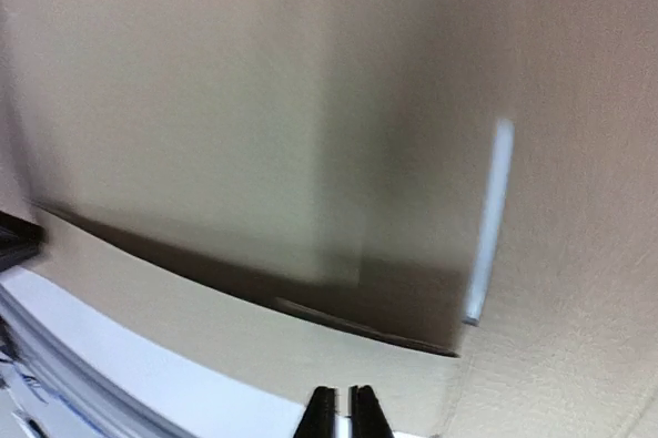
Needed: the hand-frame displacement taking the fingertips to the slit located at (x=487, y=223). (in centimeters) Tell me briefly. That's 4.0 centimeters to the right, 3.9 centimeters up and 2.8 centimeters forward.
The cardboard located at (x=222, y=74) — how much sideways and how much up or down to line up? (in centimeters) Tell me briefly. About 3.9 centimeters to the left and 7.6 centimeters up.
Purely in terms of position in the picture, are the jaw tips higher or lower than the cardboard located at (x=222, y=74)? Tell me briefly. The jaw tips are lower in the picture.
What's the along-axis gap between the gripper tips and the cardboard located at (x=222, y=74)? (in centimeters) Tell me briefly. 6.2 centimeters or so.
